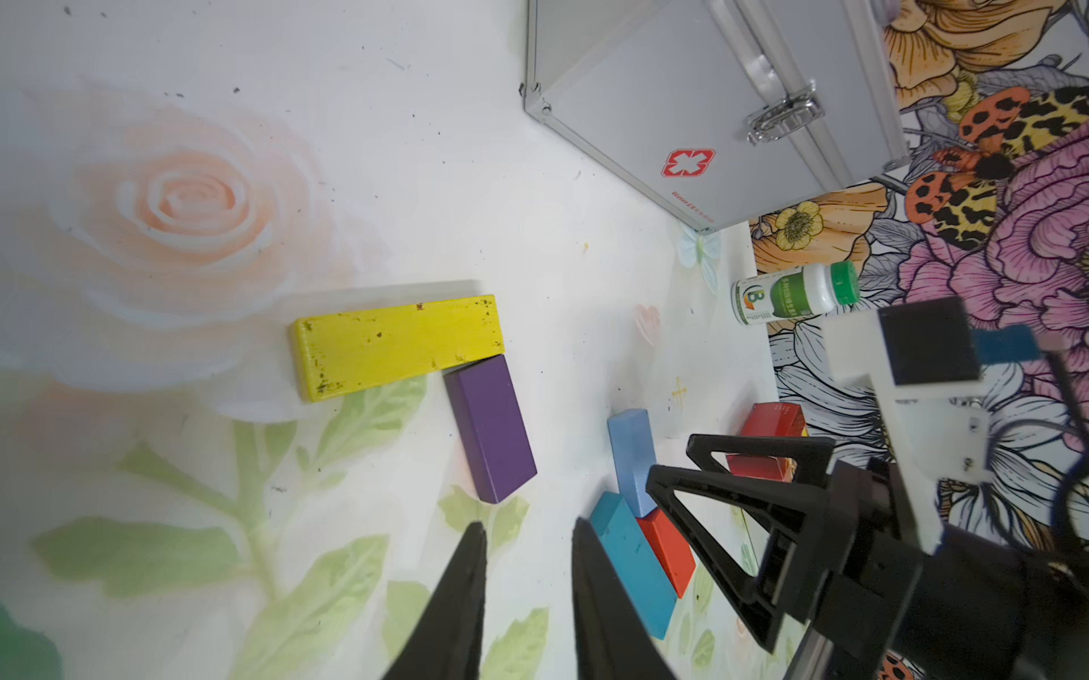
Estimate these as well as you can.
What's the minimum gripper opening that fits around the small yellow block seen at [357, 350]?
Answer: Roughly 28 millimetres
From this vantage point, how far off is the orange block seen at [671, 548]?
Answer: Roughly 266 millimetres
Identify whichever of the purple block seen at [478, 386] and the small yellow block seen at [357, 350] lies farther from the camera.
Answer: The purple block
